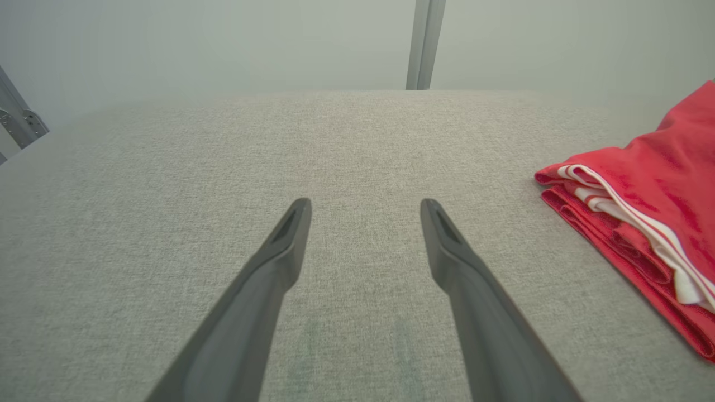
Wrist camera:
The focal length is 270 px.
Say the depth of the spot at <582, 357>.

134mm

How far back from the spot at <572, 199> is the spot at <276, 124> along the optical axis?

87mm

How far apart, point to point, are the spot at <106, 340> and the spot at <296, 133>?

203mm

